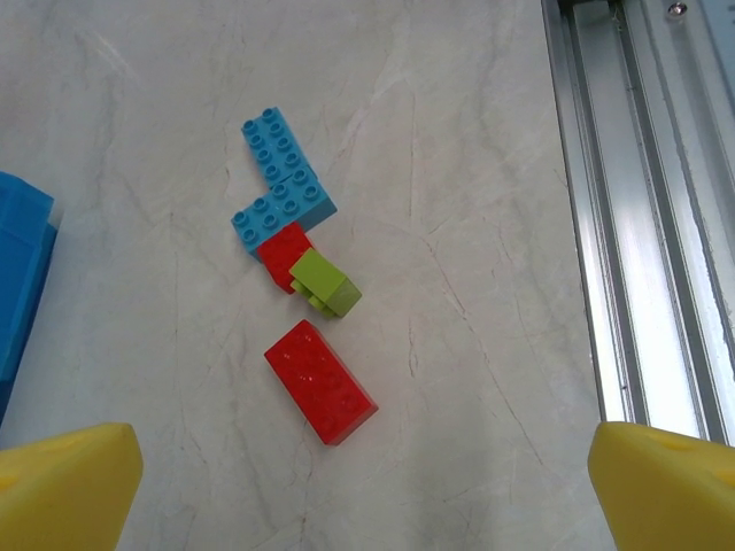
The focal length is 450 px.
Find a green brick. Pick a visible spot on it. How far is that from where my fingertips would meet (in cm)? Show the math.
Where the fingertips would meet: pixel (364, 447), depth ≈ 9.3 cm
Green brick: pixel (324, 284), depth ≈ 25.0 cm
Forward = object depth − fingertip depth = 25.0 − 9.3 = 15.7 cm
Right of the fingertips ≈ -2.1 cm
Down from the fingertips ≈ -3.1 cm
Straight-line distance = √(forward² + right² + down²) = √(15.7² + (-2.1)² + (-3.1)²) = 16.1 cm
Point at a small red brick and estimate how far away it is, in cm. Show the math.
Pixel: (281, 254)
Edges: (269, 272), (311, 244)
Size in pixels = √((311 − 269)² + (272 − 244)²) = 50 px
True size ≈ 3.1 cm
Depth = focal length × true size / size in pixels = 450 × 3.1 / 50 = 27.9 cm
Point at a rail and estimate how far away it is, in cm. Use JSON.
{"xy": [625, 230], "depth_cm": 24.7}
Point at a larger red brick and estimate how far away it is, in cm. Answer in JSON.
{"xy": [320, 380], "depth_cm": 24.4}
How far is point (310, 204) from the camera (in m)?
0.289
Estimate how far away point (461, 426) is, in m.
0.233
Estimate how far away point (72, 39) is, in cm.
48.1
